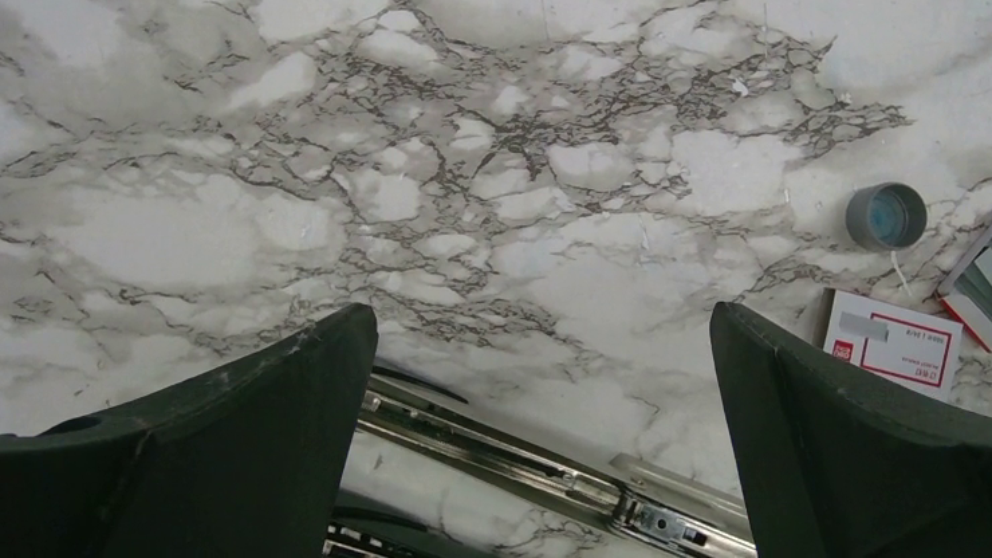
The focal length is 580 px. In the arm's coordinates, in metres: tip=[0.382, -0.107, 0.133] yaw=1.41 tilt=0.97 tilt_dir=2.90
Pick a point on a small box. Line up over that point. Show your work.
Small box: at (889, 340)
Spot straight below the gripper: (525, 309)
Error right in the picture ≈ 0.172 m
Error up in the picture ≈ -0.017 m
Picture right, in the arm's axes = (cos(yaw), sin(yaw)) = (cos(1.41), sin(1.41)) = (0.160, 0.987)
Picture up, in the arm's axes = (-sin(yaw), cos(yaw)) = (-0.987, 0.160)
Move = error right * picture right + error up * picture up = 0.172 * (0.160, 0.987) + (-0.017) * (-0.987, 0.160) = (0.044, 0.167) m
New position = tip + move = (0.382, -0.107) + (0.044, 0.167) = (0.426, 0.060) m
Distance to move = sqrt(0.044^2 + 0.167^2) = 0.173 m
Already lined up (within 0.02 m)? 0.173 >= 0.02, so no
